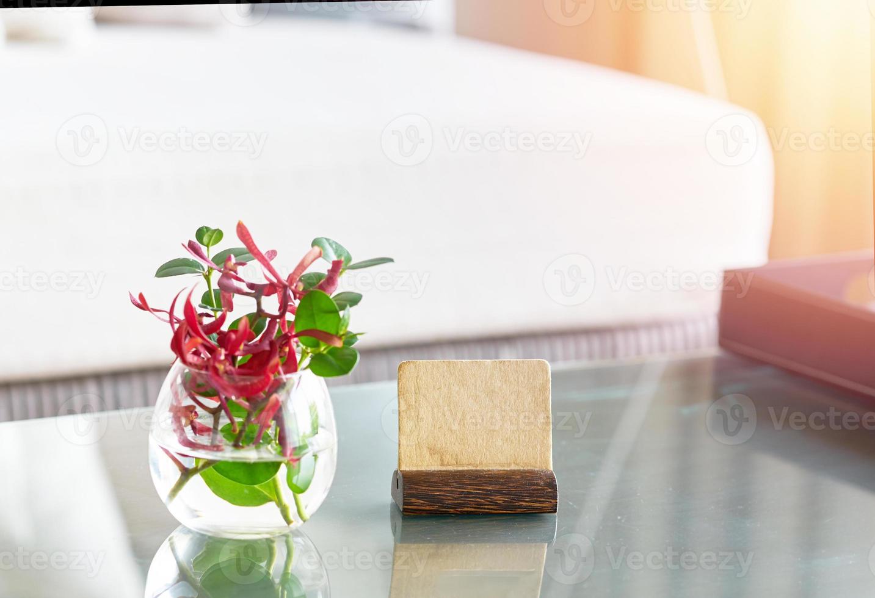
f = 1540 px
**Estimate the wooden label stand @ (474, 438)'s real width, not how big it looks in the image.**
Roughly 8.6 centimeters.

**Estimate the round glass vase @ (242, 452)'s real width, not how big it looks in the image.**
Roughly 9.6 centimeters.

**Longest side of the plant in vase @ (251, 387) — how long?**
Roughly 14.6 centimeters.

